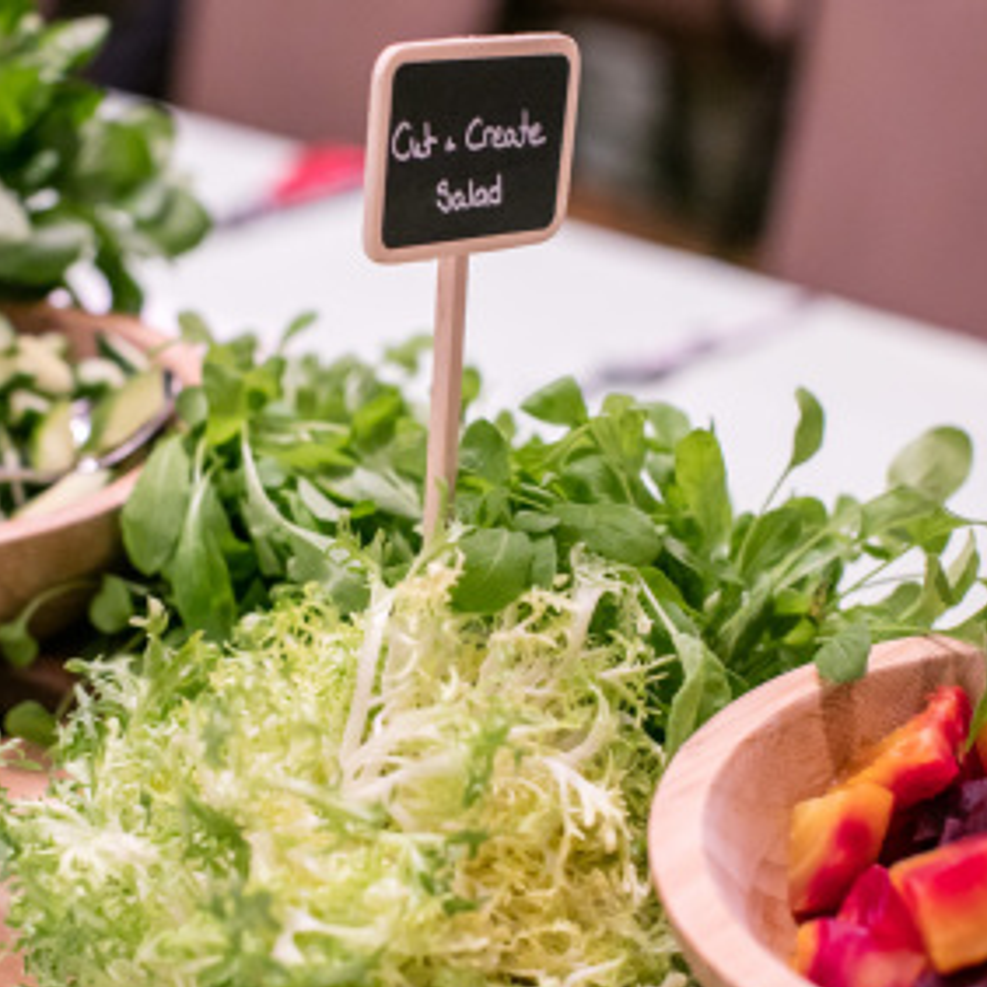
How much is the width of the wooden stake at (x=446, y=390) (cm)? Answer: about 0.9 cm
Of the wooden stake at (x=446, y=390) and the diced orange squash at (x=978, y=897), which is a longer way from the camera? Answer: the wooden stake
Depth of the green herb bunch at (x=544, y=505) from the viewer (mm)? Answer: about 968 mm
